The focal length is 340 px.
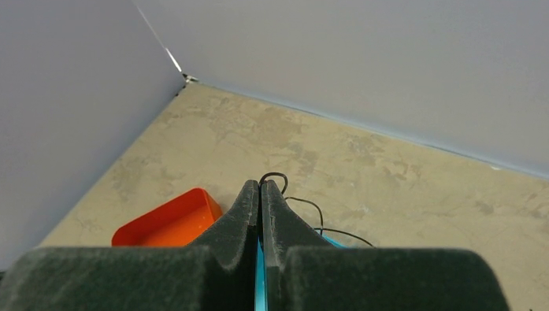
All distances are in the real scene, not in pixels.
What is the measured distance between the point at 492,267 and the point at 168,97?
789mm

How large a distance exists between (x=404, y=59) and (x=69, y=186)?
0.741 m

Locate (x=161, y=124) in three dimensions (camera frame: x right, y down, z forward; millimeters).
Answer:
(-275, -76, 818)

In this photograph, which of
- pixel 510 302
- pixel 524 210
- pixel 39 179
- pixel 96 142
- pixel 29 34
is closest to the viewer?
pixel 510 302

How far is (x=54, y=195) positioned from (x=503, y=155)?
0.863 m

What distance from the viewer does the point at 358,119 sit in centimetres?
61.9

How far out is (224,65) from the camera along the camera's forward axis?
75.6cm

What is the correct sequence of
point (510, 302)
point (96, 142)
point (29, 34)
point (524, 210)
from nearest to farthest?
point (510, 302) < point (524, 210) < point (29, 34) < point (96, 142)

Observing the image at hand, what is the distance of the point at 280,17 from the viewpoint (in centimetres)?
53.0

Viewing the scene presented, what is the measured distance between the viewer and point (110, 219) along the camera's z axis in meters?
0.683

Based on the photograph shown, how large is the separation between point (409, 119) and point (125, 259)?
565 millimetres

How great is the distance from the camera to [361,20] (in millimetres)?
448

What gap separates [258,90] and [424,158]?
372mm

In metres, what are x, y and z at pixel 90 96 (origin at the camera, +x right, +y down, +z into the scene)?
(-0.412, -0.132, 0.745)

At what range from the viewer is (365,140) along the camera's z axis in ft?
1.972

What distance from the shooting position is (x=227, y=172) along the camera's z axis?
659mm

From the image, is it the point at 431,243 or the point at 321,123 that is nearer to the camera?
the point at 431,243

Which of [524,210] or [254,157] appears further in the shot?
[254,157]

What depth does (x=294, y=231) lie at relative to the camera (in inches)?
3.47

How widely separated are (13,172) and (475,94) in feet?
2.709

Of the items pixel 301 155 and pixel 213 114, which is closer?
pixel 301 155

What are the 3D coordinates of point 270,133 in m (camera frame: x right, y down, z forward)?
(-0.009, -0.044, 0.683)

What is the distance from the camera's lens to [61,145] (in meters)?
0.729
